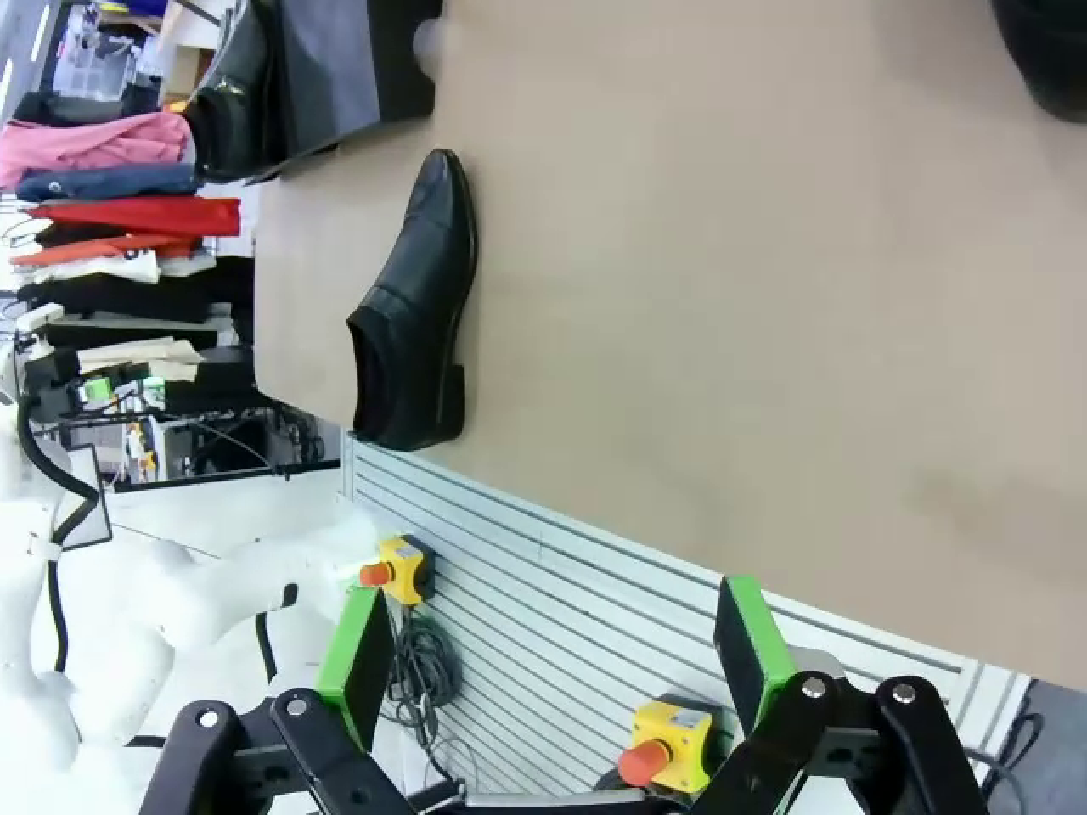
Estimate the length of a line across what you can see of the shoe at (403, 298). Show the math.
Real size ≈ 8.6 cm
Edges: (366, 295), (464, 303)
Size in pixels = √((464 - 366)² + (303 - 295)²) = 98 px
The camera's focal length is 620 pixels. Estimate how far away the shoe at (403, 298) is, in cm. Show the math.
Depth = focal length · real size / size in pixels = 620 · 8.6 / 98 = 54.4 cm
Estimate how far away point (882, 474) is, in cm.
30.5
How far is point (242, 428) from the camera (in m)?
3.351
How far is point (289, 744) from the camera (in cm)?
8.5
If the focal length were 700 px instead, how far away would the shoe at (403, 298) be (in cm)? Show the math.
Depth = focal length · real size / size in pixels = 700 · 8.6 / 98 = 61.4 cm
